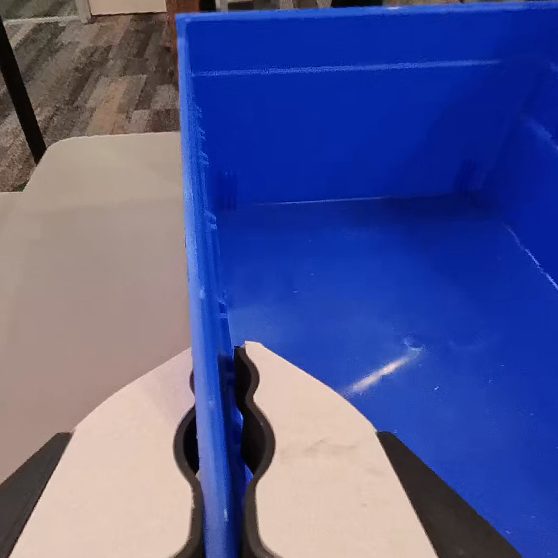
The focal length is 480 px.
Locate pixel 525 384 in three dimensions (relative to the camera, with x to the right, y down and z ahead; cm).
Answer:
(11.3, 5.4, 23.1)

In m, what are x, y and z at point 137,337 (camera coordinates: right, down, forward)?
(-0.084, 0.037, 0.268)

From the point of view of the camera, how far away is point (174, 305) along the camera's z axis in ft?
0.956

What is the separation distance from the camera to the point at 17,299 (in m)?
0.293

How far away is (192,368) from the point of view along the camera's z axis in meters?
0.110

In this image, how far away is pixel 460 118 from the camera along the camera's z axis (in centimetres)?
33.2

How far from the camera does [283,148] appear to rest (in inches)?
12.70

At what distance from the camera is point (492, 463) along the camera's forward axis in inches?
7.76

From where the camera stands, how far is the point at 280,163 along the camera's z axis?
12.88 inches

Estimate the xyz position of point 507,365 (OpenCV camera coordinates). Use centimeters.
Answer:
(10.8, 4.6, 24.0)

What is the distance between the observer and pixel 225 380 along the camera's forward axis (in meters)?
0.129

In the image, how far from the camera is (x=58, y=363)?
0.251m
